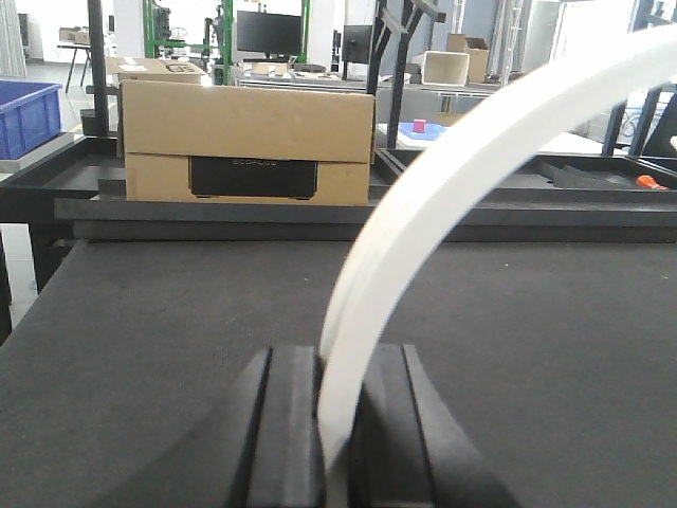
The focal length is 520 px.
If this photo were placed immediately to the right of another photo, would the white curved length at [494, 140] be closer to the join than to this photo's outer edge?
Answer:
no
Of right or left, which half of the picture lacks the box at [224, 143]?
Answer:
right
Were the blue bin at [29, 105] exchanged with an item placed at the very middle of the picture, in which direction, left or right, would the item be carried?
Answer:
left
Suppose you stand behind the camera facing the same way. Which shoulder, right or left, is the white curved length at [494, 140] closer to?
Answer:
right
